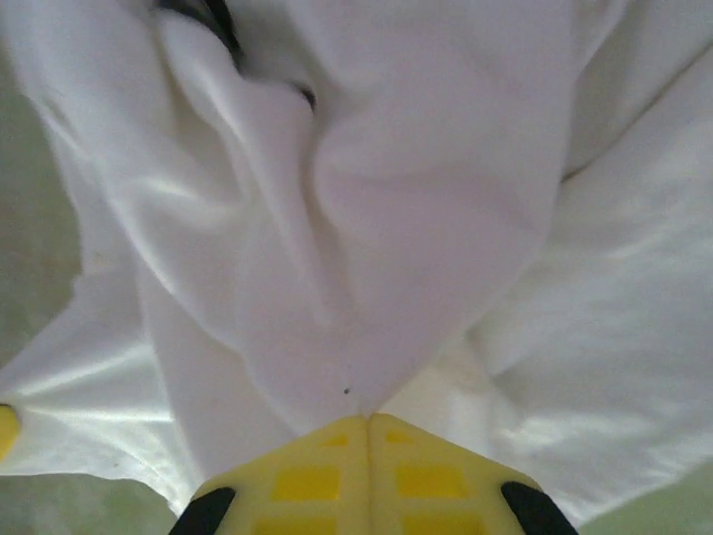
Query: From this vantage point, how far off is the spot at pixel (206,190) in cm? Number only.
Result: 15.1
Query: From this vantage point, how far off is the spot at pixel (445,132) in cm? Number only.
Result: 13.5
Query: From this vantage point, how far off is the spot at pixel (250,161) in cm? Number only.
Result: 14.1
